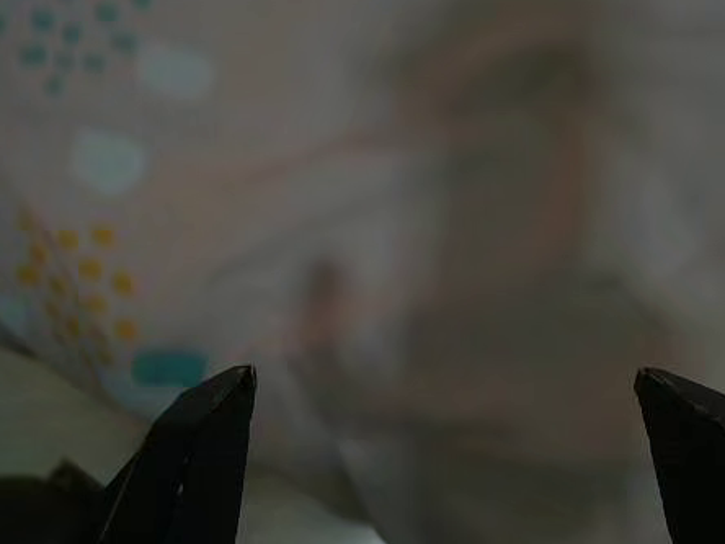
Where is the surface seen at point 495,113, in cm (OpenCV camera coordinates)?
(4.3, -5.0, 21.2)

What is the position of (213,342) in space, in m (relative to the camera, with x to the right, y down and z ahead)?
(-0.052, 0.025, 0.232)

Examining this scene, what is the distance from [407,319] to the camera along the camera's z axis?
220 millimetres

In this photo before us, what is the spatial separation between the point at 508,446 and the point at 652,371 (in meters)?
0.111

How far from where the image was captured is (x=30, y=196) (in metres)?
0.233

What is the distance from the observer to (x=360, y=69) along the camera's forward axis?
0.214 metres

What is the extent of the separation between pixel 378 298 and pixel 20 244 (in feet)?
0.420

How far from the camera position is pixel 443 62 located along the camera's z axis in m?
0.211

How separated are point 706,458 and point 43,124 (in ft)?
0.726

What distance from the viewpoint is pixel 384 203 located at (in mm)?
218

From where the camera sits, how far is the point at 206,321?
23.1 cm

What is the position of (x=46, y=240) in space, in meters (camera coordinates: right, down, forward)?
(-0.110, -0.011, 0.235)

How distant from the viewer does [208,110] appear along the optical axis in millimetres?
222

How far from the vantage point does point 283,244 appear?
0.734 ft

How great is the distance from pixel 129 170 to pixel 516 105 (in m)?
0.130

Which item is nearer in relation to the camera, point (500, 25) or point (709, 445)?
point (709, 445)

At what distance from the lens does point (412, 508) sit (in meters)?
0.233

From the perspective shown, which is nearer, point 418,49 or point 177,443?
point 177,443

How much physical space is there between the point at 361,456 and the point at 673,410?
0.484 feet

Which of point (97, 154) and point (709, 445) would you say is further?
point (97, 154)

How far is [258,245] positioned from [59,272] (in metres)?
0.073
